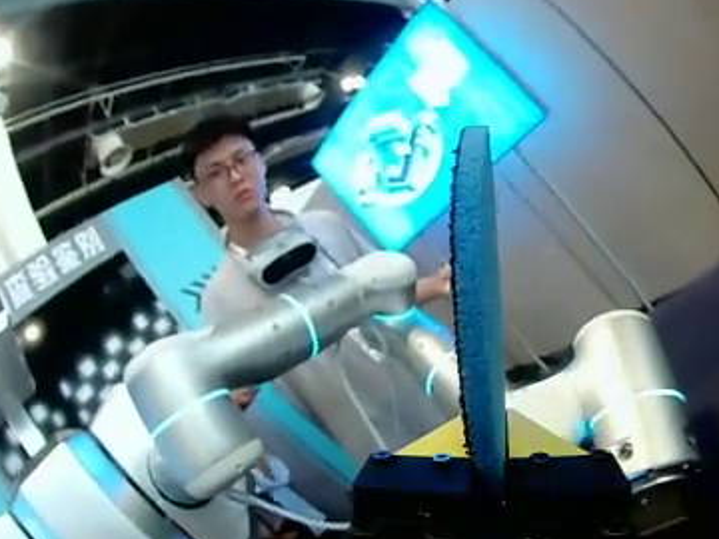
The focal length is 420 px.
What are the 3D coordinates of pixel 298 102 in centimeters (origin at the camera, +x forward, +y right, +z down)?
(668.4, -115.7, -272.6)

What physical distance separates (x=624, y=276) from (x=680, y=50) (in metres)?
1.150

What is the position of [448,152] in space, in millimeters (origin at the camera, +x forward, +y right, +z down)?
(1619, 343, -470)

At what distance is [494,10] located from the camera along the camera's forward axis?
1.498 meters

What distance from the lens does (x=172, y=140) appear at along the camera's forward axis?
546.8 centimetres

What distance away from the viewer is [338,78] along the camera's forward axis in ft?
21.742

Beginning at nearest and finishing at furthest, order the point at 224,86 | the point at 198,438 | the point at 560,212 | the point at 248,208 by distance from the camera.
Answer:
the point at 198,438 < the point at 248,208 < the point at 560,212 < the point at 224,86

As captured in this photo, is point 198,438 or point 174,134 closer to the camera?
point 198,438

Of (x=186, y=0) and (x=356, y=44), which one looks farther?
(x=356, y=44)

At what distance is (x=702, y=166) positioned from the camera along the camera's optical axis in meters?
1.248

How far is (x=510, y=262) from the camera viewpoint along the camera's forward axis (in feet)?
7.150

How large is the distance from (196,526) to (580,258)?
6.549 ft

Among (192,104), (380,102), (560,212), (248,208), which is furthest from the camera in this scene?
(192,104)

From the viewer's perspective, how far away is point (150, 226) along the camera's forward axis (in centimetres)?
255.3

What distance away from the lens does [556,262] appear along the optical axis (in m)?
2.015

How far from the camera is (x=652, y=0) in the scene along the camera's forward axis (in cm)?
98.5

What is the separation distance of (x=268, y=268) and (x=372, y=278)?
1.233 ft

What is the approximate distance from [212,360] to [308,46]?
6.825m

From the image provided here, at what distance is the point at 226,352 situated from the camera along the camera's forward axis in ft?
1.621

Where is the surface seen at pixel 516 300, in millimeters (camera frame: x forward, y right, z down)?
(2286, 890, 182)

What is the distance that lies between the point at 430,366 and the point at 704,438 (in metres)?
0.389

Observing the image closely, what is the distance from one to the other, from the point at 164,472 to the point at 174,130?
6.090 m
